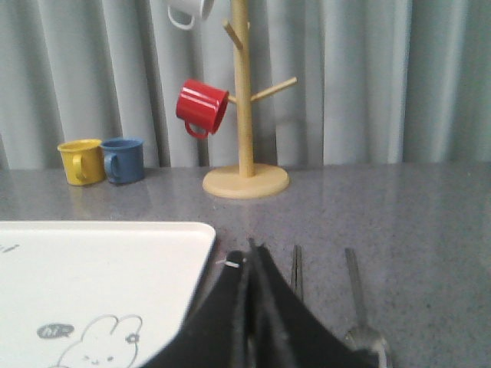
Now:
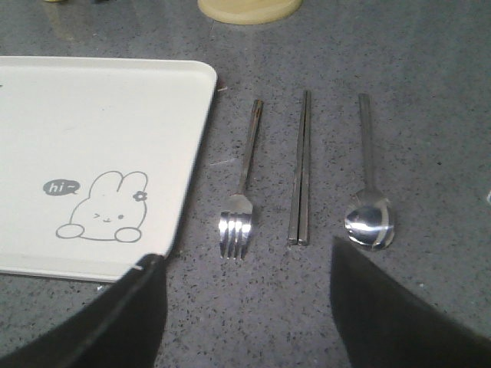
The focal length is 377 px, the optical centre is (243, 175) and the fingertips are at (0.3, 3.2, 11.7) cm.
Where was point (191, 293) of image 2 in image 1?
out of view
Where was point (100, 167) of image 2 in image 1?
[97, 312]
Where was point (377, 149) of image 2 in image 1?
[367, 293]
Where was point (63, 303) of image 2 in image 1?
out of view
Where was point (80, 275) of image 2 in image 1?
out of view
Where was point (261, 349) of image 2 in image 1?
out of view
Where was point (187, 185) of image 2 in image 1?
[180, 327]
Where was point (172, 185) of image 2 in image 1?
[165, 328]
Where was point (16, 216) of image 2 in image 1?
[5, 358]
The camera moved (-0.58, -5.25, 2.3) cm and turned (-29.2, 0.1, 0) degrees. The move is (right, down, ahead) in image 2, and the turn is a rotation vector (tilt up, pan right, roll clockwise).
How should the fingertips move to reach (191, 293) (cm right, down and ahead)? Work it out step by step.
Same point in image 1: out of view, so can't triangulate
Estimated depth ≈ 25.9 cm
Right of the camera = (x − centre x) × depth / focal length = (191 − 243) × 25.9 / 377 = -3.6 cm
Down from the camera = (y − centre y) × depth / focal length = (293 − 175) × 25.9 / 377 = 8.1 cm
Offset = (right, down, depth) − fingertips = (-3.6, 8.1, 25.9) − (0.3, 3.2, 11.7) = (-3.9, 4.9, 14.2) cm
Between the fingers? no
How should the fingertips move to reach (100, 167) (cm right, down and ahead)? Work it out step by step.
Same point in image 1: (97, 312)
Lens distortion: small
Without the rotation = (97, 312) rotated by (29.2, -0.1, 0) degrees = (103, 114)
Disparity in y = 114 − 167 = -53 px
Pixels from centre = 114 − 175 = -61 px
Depth = (focal length × move down − pixels from centre × move ahead) / disparity = (377 × (-5.25) − (-61) × 2.3) / (-53) = (-1979.25 − (-140.3)) / (-53) = -1838.95 / (-53) = 34.7 cm
Right of the camera ≈ -13.0 cm
Down from the camera ≈ -0.7 cm
Offset = (right, down, depth) − fingertips = (-13.0, -0.7, 34.7) − (0.3, 3.2, 11.7) = (-13.3, -3.9, 23.0) cm
Between the fingers? no
